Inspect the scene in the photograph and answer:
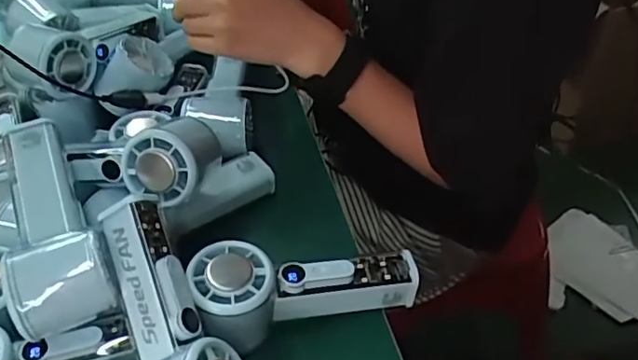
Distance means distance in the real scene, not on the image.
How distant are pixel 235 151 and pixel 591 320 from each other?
3.195 ft

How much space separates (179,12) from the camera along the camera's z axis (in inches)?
18.23

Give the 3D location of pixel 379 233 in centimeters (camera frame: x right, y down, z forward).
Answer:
(6.8, 6.1, 67.2)

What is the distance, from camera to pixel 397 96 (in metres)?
0.483

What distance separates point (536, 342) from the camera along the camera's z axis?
118.8cm

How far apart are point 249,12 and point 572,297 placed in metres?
1.054

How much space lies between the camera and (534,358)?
118.4 cm

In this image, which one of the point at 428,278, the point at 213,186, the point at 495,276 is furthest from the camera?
the point at 495,276

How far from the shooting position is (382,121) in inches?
19.42

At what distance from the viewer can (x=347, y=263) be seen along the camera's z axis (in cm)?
39.6

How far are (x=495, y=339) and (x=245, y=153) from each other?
35.23 inches

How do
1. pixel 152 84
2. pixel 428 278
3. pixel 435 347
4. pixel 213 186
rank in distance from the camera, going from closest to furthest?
pixel 213 186 → pixel 152 84 → pixel 428 278 → pixel 435 347

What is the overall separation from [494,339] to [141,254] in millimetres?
1017

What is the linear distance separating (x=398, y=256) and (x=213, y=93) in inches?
9.32

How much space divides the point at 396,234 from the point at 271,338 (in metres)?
0.301

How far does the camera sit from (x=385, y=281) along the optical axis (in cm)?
40.1

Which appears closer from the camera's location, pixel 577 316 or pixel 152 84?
pixel 152 84

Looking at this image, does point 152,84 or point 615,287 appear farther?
point 615,287

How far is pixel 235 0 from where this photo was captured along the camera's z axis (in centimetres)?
41.9

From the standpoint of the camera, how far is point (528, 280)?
0.846 m

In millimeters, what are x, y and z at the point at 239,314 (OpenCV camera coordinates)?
(-49, 83, 357)

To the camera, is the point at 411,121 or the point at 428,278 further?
the point at 428,278

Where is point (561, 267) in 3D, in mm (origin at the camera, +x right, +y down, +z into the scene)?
(510, 184, 1279)
